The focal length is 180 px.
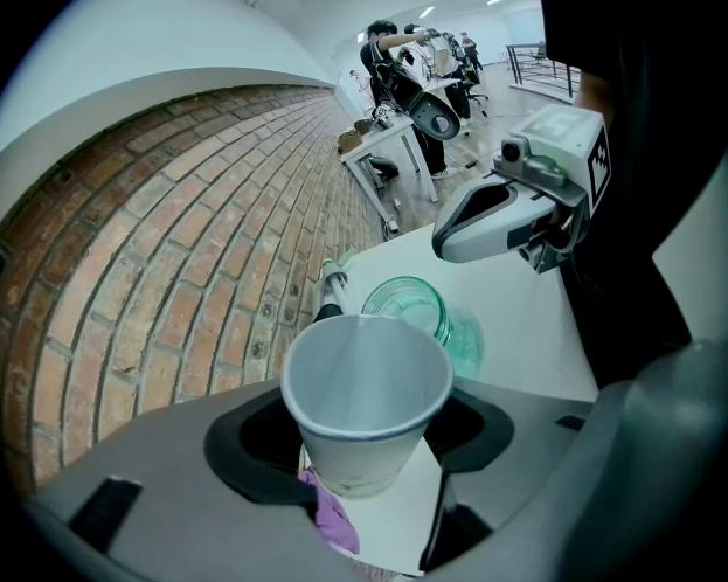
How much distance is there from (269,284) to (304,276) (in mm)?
134

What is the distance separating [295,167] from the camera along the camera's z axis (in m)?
0.636

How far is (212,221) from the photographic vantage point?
0.301 metres

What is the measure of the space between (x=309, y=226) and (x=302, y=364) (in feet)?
2.067

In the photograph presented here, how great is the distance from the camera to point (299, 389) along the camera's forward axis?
0.248 ft

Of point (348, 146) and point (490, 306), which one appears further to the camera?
point (348, 146)

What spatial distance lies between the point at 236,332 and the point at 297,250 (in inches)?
12.39

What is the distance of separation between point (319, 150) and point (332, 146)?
33.2 cm

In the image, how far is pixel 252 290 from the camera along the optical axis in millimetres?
362

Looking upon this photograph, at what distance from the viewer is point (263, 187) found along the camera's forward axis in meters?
0.460

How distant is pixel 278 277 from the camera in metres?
0.439

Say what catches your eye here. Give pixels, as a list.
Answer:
- purple cloth [333, 525]

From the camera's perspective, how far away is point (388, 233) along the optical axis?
5.221ft

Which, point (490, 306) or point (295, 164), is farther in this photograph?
point (295, 164)

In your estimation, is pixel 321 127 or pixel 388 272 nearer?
pixel 388 272

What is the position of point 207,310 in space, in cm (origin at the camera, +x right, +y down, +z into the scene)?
(-29.1, 3.7, 26.2)

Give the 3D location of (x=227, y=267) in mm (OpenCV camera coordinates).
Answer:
(-292, -51, 319)

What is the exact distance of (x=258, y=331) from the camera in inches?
13.69
